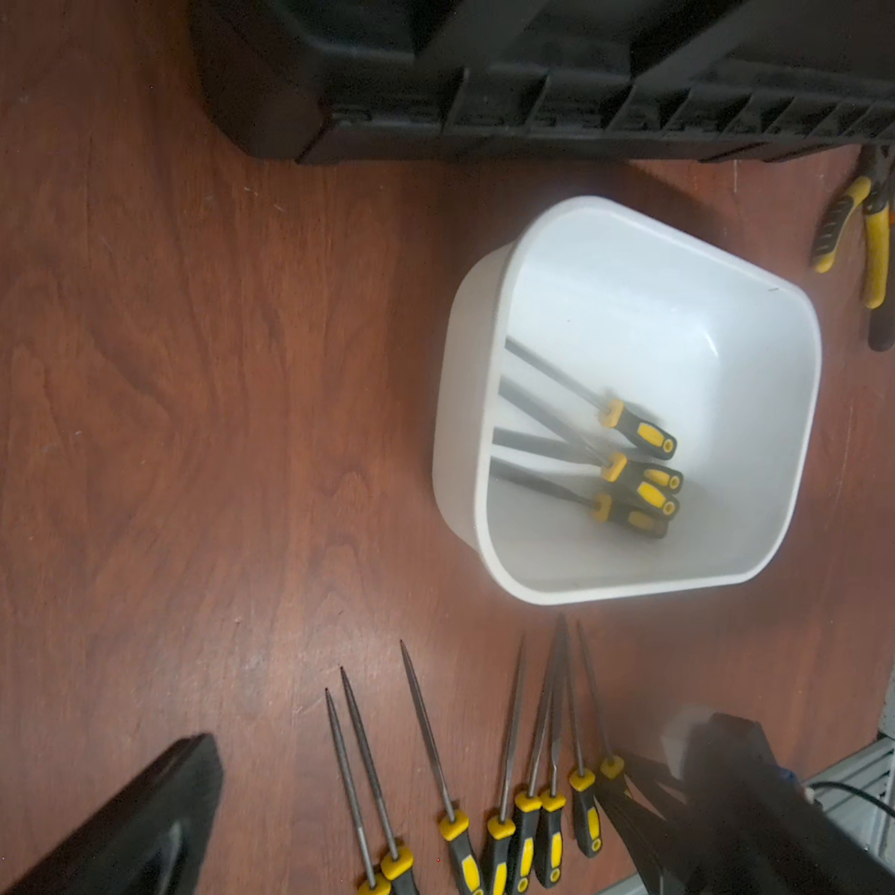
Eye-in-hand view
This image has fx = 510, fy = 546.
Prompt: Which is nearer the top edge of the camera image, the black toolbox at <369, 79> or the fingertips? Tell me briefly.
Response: The black toolbox at <369, 79> is nearer the top of the camera image than the fingertips.

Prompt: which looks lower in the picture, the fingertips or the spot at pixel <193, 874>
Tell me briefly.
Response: In the picture, the spot at pixel <193, 874> appears lower than the fingertips.

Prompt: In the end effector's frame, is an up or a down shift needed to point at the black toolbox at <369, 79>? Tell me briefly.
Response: It's up in the gripper's frame.

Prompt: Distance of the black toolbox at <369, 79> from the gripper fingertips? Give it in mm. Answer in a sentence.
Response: The straight-line distance between the gripper tips and the black toolbox at <369, 79> is 136 millimeters.

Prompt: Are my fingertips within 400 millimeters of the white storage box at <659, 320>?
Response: Yep

